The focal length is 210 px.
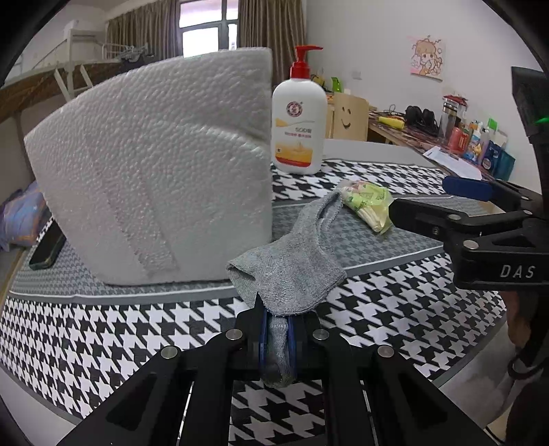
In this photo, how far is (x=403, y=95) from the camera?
1018 mm

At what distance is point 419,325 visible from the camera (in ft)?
0.451

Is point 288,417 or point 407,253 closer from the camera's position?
point 288,417

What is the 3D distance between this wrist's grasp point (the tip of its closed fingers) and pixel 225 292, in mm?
54

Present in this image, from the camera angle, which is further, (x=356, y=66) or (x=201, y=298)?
(x=356, y=66)

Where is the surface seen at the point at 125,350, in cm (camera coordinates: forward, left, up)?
(11.7, 11.8, -8.8)

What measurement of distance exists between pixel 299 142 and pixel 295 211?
0.108m

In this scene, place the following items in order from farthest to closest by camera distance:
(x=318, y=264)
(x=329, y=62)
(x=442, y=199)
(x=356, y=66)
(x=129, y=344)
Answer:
(x=329, y=62) → (x=356, y=66) → (x=442, y=199) → (x=129, y=344) → (x=318, y=264)

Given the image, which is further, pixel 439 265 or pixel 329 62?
pixel 329 62

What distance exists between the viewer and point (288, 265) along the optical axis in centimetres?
9.8

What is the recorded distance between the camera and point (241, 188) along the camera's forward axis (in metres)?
0.114

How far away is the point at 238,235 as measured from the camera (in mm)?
138

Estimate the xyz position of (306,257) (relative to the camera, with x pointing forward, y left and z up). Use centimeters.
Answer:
(9.6, -1.4, -0.8)

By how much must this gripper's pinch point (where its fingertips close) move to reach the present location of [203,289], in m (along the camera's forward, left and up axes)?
(0.035, 0.060, -0.007)

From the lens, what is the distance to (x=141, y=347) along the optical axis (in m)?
0.122

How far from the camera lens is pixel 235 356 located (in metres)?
0.071

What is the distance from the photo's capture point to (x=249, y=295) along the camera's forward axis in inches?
5.04

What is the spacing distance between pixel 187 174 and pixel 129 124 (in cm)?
4.4

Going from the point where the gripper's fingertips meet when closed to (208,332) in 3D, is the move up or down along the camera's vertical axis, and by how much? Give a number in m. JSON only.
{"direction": "down", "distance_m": 0.034}

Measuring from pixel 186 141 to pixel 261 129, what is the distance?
3.8 centimetres

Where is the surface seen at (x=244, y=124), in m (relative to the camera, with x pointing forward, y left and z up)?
(0.092, 0.015, 0.056)

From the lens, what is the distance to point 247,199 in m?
0.120

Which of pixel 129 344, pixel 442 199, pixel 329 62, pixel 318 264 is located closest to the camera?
pixel 318 264

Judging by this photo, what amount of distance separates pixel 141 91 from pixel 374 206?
22.8 centimetres

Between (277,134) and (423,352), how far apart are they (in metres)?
0.312

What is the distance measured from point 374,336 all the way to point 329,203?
4.19 inches

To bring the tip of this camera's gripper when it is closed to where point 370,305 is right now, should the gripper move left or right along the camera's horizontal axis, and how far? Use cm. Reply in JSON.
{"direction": "right", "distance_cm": 7.8}
